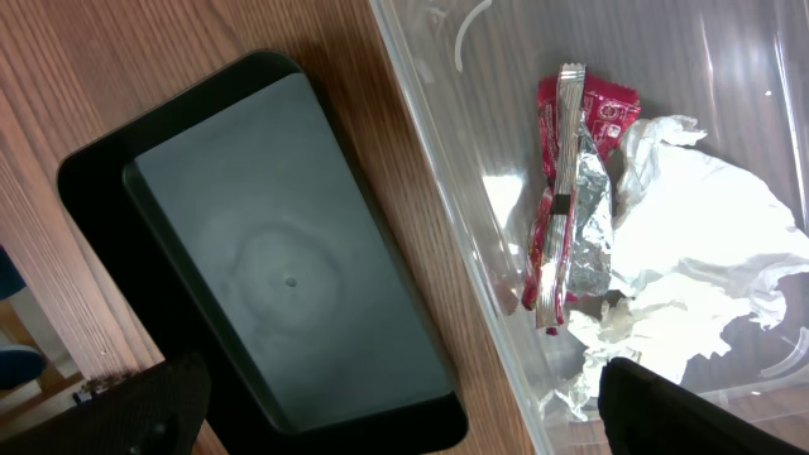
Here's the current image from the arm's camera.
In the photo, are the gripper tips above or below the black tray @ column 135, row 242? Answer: below
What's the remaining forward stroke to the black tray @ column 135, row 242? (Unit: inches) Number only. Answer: 7
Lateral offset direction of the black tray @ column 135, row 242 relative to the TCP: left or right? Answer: left
